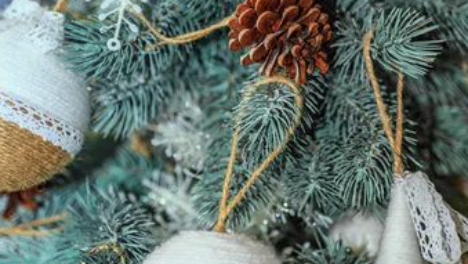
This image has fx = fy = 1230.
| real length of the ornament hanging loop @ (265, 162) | 7.7 centimetres |
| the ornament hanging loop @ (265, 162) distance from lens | 57.3 centimetres |
